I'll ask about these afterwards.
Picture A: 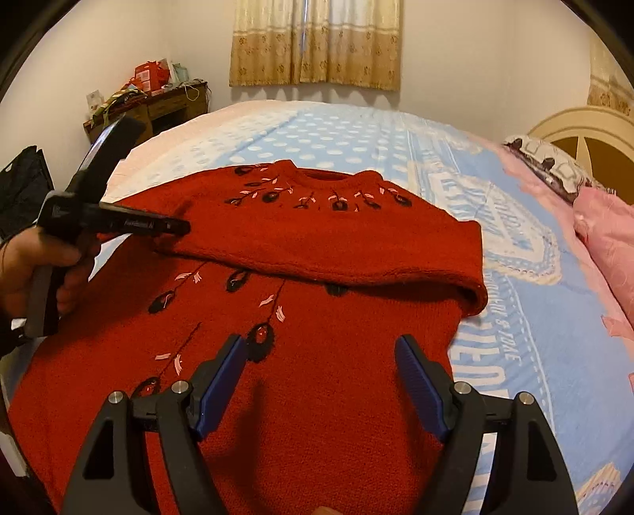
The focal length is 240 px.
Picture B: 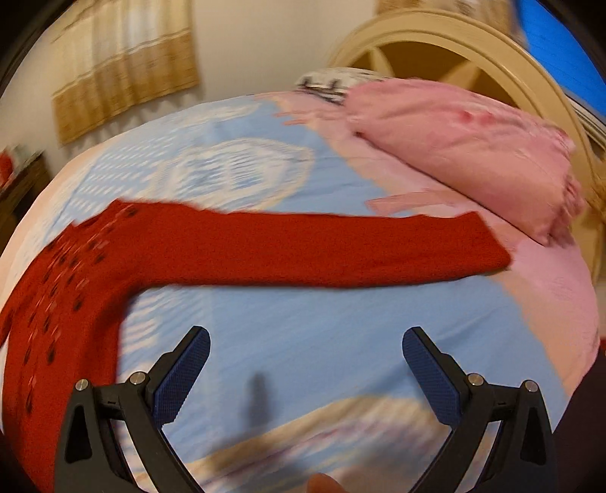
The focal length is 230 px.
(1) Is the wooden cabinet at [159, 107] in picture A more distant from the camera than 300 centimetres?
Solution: no
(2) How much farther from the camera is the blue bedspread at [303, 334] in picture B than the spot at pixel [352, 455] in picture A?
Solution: 9.1 centimetres
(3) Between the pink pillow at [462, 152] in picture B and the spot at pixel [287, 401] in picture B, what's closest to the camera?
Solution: the spot at pixel [287, 401] in picture B
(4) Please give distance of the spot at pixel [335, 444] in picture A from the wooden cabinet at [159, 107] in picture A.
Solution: 232.9 centimetres
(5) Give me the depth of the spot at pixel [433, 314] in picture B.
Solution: 18.6 centimetres
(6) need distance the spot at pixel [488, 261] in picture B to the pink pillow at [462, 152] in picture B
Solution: 21.6 centimetres
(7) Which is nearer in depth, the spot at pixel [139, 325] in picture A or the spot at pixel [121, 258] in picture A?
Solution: the spot at pixel [139, 325] in picture A
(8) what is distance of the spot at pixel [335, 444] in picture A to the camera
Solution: 10.4 centimetres
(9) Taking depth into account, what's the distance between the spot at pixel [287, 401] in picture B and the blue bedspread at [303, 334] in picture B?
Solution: 6.0 centimetres
